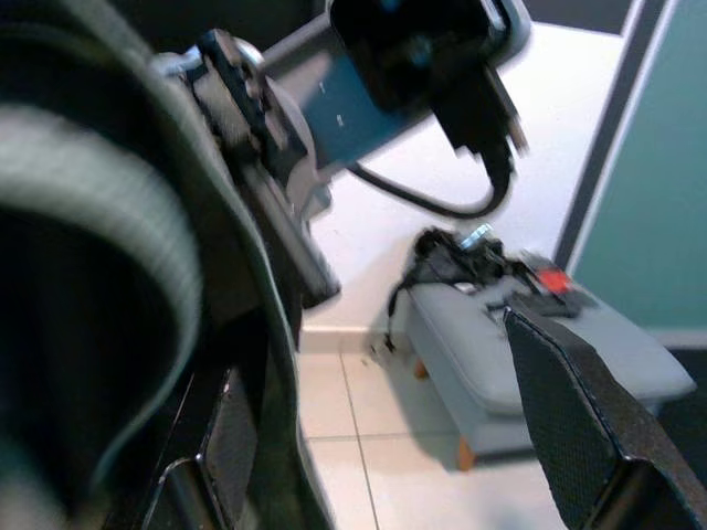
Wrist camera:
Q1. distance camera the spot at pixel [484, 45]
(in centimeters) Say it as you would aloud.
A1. Thirteen centimetres.

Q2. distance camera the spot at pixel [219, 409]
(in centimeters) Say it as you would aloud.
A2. Seven centimetres.

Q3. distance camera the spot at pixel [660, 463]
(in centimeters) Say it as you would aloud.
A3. Six centimetres.

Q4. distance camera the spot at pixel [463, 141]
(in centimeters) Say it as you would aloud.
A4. Fourteen centimetres.

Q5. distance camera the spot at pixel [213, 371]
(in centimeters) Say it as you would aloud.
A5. Eight centimetres.

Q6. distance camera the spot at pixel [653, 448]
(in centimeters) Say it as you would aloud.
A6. Six centimetres.

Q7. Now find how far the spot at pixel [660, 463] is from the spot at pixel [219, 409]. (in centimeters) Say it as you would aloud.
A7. Seven centimetres.

